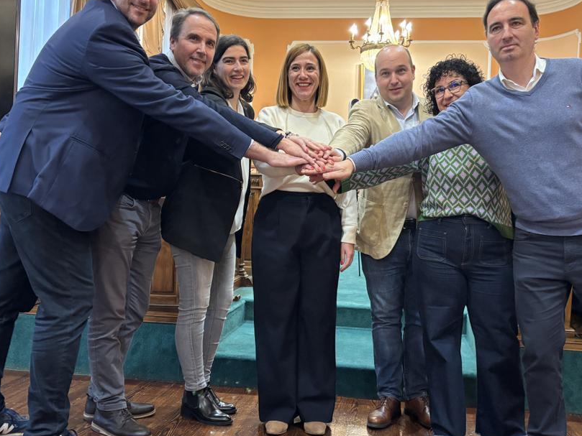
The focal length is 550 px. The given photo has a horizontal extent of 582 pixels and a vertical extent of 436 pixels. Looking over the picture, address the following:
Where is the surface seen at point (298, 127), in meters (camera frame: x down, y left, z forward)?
(-0.34, -0.03, 2.03)

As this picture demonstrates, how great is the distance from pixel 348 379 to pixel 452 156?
44.6 inches

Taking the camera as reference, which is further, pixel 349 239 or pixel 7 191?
pixel 349 239

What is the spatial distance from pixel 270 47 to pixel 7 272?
23.0 feet

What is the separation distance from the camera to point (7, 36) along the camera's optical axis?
3064 millimetres

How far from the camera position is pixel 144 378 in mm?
2555

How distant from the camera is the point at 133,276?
2.01 m

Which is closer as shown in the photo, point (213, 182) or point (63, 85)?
point (63, 85)

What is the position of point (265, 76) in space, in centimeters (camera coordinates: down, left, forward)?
(-213, 38, 818)

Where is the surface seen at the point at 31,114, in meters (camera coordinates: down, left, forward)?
(-0.29, 0.72, 1.53)

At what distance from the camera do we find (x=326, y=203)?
76.1 inches

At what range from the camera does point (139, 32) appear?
5419mm

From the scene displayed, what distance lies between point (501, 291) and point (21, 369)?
7.31 feet

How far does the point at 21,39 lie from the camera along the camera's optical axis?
396cm

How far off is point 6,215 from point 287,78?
3.43ft

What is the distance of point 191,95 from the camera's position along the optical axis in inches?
68.4

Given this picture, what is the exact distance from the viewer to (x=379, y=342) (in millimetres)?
2062

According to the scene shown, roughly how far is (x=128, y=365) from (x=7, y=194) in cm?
127

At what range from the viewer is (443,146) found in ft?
5.71

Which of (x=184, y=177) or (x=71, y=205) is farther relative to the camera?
(x=184, y=177)

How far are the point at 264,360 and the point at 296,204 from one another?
566 mm
